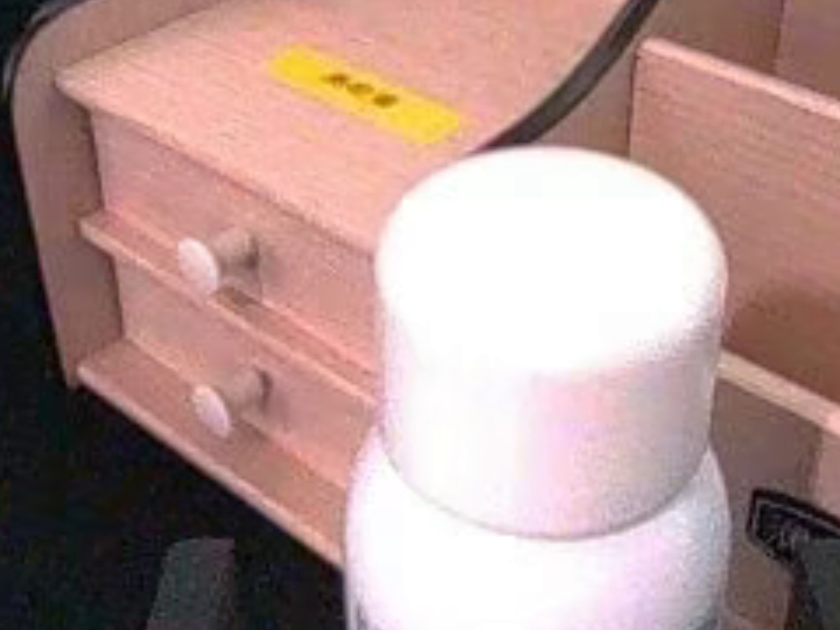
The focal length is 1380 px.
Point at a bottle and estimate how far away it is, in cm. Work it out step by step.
Position in the image: (540, 519)
Opposite edges: (348, 512), (726, 512)
Size in the image = 726 - 348 = 378 px
Physical size: about 4.1 cm
Depth = focal length * physical size / size in the image = 1380 * 4.1 / 378 = 15.0 cm
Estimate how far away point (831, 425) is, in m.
0.198
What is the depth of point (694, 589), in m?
0.146
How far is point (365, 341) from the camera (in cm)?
26.9
